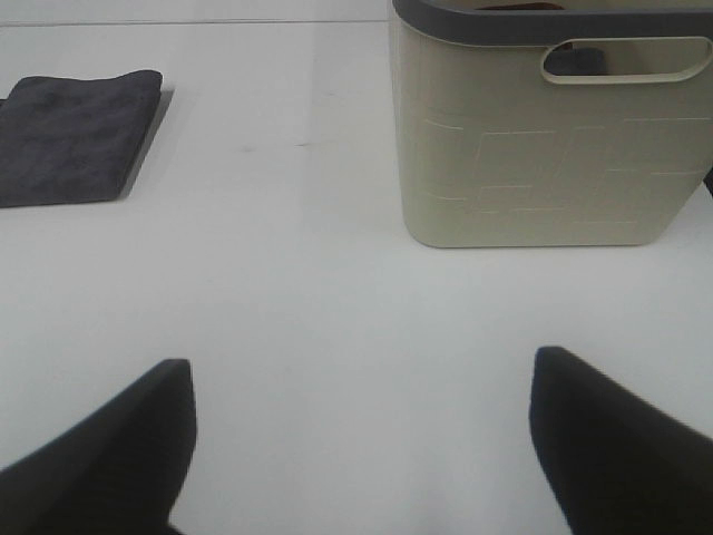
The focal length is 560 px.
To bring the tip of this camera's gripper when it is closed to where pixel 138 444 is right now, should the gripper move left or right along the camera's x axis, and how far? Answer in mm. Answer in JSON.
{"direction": "left", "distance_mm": 36}

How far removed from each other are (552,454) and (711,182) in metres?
0.503

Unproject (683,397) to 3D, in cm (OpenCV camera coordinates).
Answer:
(22.2, 10.1, 38.3)

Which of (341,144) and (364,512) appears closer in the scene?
(364,512)

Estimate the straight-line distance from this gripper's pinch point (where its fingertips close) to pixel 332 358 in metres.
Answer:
0.288

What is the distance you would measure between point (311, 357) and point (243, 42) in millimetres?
443

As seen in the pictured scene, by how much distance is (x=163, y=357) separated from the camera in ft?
1.332

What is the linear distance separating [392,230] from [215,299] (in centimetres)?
15.9

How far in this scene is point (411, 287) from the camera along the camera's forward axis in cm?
44.4

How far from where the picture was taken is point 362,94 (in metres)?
0.612

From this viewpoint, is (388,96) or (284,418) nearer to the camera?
(284,418)

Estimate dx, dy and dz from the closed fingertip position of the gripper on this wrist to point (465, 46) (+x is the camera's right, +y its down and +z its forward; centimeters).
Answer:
(5.9, -14.1, 18.5)

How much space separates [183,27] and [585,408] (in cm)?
72.9

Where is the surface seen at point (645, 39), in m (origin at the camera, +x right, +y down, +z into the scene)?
(0.158, -0.115, 0.309)

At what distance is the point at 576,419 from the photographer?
0.100 m

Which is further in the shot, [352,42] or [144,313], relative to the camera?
[352,42]

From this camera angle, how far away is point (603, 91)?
33.3 centimetres

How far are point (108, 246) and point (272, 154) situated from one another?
17.3cm

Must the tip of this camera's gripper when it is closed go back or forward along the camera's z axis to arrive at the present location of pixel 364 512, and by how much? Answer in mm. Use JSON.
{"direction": "forward", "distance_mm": 217}

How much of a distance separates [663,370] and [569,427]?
346 mm

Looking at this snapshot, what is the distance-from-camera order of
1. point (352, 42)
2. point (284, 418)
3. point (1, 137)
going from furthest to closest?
1. point (352, 42)
2. point (1, 137)
3. point (284, 418)

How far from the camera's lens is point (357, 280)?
1.471 feet

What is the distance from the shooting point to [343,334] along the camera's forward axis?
16.38 inches

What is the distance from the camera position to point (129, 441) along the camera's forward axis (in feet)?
0.291

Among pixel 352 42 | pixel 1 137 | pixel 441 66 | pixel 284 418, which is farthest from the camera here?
pixel 352 42

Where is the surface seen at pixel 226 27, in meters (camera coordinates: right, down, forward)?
(-0.163, -0.278, 0.705)

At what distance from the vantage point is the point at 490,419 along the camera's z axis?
1.224 ft
